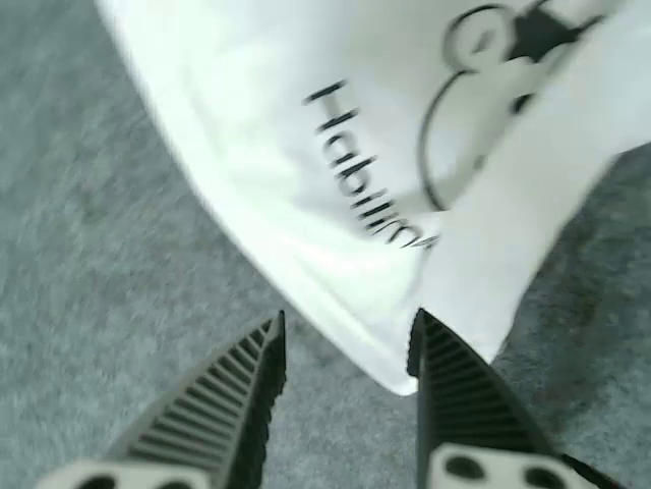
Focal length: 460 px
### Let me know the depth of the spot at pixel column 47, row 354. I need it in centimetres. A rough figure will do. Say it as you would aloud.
twenty-five centimetres

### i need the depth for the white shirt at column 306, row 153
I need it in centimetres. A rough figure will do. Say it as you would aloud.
twenty-one centimetres

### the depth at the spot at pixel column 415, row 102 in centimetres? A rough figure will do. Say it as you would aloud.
twenty-one centimetres

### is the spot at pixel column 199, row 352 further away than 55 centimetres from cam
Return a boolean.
false

